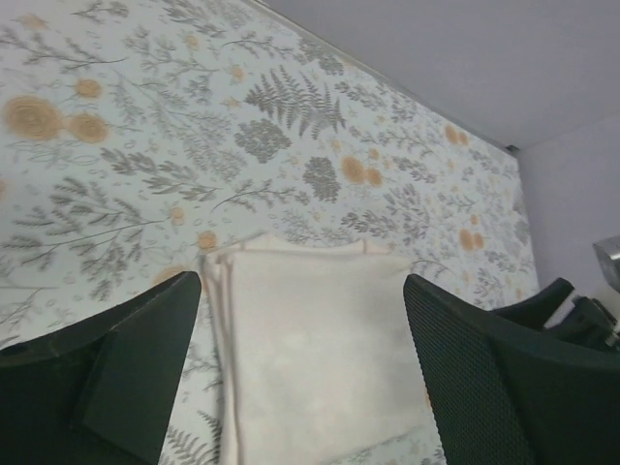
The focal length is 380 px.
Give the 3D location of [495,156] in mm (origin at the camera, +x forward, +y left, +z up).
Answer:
(785, -402, 165)

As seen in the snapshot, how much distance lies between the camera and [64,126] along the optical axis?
31.9 centimetres

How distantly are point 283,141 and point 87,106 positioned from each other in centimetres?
20.8

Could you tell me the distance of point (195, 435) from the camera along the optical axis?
0.321 metres

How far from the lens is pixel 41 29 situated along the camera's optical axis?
0.327m

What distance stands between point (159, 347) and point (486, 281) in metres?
0.649

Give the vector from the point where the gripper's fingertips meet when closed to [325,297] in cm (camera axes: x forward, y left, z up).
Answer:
(25.8, -2.7, -4.8)

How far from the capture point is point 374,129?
1.860ft

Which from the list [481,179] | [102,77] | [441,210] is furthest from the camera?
[481,179]

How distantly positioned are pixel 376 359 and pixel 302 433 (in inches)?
4.72

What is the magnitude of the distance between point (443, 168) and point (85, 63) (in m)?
0.542

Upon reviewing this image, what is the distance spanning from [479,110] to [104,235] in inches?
27.43

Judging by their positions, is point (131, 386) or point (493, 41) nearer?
point (131, 386)

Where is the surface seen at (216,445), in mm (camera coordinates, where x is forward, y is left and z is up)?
(330, 75, -183)

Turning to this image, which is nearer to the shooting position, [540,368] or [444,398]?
[540,368]

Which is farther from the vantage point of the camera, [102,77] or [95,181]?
[102,77]

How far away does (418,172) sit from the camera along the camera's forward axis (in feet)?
1.987

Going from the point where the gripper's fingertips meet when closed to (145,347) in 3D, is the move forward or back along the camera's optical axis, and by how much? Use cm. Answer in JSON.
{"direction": "back", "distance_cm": 4.8}

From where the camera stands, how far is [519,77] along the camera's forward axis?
2.087 ft

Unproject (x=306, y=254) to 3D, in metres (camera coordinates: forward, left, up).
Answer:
(0.423, -0.005, -0.020)

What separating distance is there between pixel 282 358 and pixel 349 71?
16.79 inches

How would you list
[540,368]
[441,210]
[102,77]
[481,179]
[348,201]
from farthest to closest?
[481,179] → [441,210] → [348,201] → [102,77] → [540,368]

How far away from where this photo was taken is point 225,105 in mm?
421

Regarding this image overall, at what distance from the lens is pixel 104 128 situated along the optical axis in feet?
1.108

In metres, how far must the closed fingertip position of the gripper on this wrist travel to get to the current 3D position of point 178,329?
0.048

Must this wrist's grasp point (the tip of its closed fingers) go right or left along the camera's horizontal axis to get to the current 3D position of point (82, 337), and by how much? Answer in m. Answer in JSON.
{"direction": "left", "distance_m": 0.046}

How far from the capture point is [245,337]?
341 mm
